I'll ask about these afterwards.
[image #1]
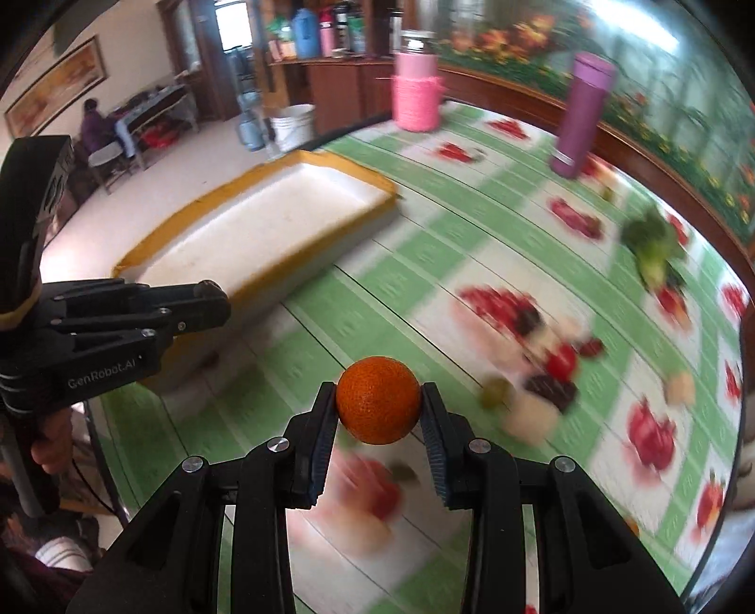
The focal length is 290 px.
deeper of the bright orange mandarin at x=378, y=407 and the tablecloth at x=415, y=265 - The tablecloth
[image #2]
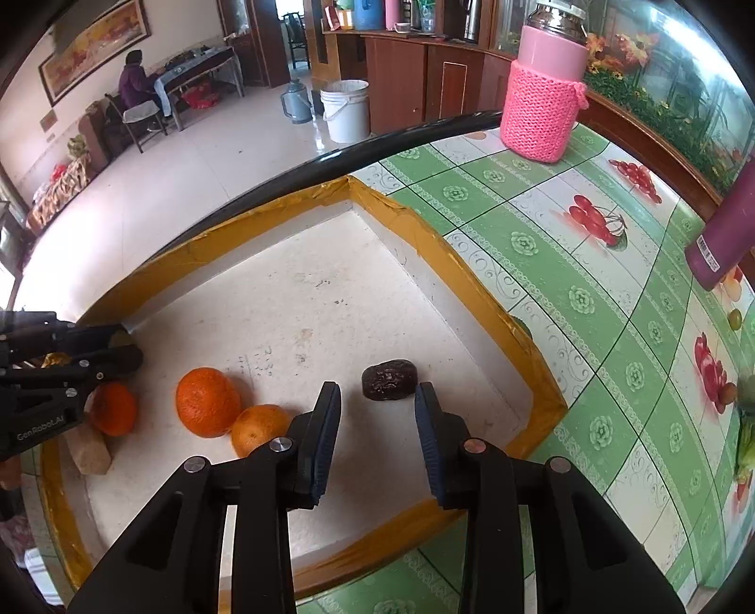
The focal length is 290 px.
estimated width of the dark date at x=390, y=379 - 0.018 meters
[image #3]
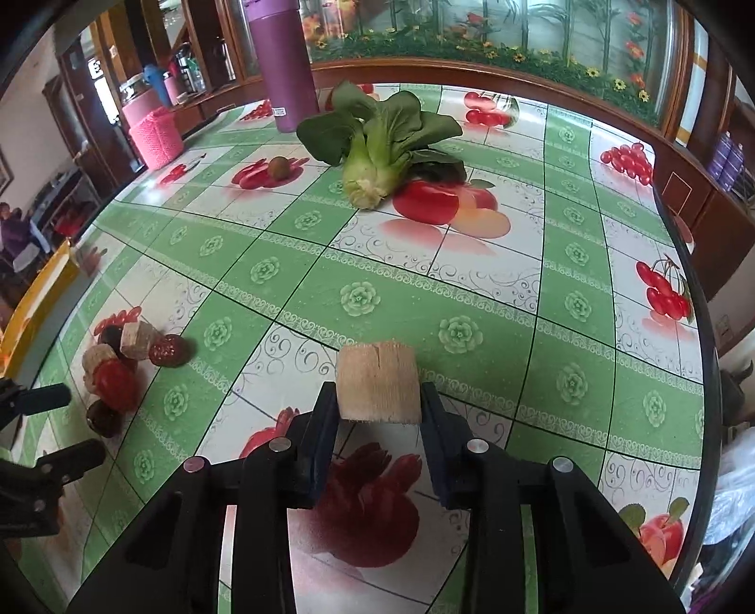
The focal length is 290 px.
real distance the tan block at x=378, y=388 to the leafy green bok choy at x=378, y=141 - 0.175 meters
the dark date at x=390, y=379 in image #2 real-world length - 0.026 meters
